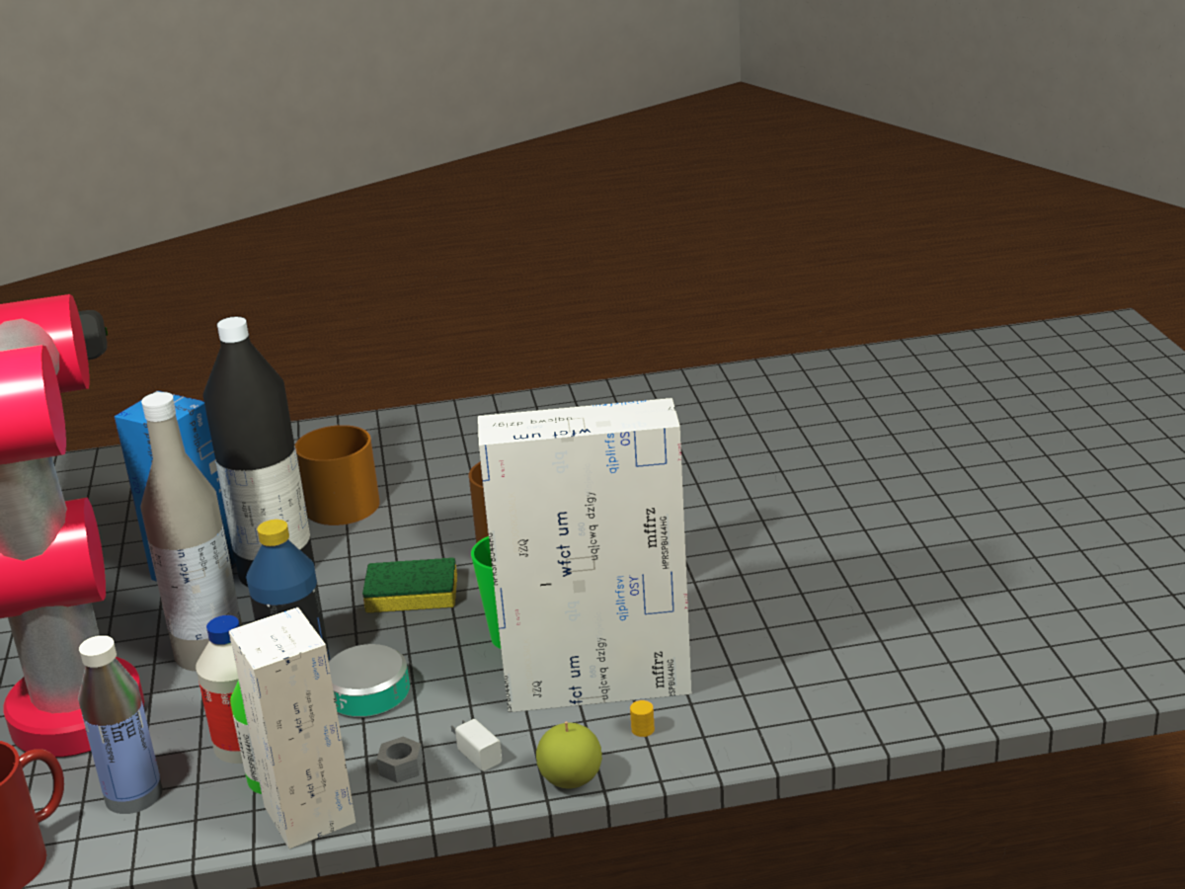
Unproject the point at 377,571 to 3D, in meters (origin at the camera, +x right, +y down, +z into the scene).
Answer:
(-0.239, 0.141, 1.819)

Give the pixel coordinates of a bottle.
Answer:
(118,730)

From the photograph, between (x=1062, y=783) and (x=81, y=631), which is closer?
(x=81, y=631)

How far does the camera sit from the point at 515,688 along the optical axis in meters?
1.607

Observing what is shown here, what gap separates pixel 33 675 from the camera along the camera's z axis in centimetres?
159.2

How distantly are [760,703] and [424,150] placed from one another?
153.60 inches

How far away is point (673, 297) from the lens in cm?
421.1

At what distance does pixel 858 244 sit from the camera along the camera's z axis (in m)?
4.455

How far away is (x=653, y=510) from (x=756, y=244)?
10.062 ft

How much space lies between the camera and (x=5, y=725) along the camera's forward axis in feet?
5.428

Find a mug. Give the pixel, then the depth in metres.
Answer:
[22,818], 1.426 metres

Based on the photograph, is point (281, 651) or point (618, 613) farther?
point (618, 613)

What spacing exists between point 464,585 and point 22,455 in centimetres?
54.9

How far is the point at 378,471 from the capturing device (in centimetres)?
208.0

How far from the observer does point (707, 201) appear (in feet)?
15.868

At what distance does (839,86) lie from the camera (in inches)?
217.14

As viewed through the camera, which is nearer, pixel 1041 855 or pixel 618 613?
pixel 618 613

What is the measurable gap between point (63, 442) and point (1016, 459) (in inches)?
44.34

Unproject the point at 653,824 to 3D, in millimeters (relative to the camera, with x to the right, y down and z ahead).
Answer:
(91, 569, 2448)
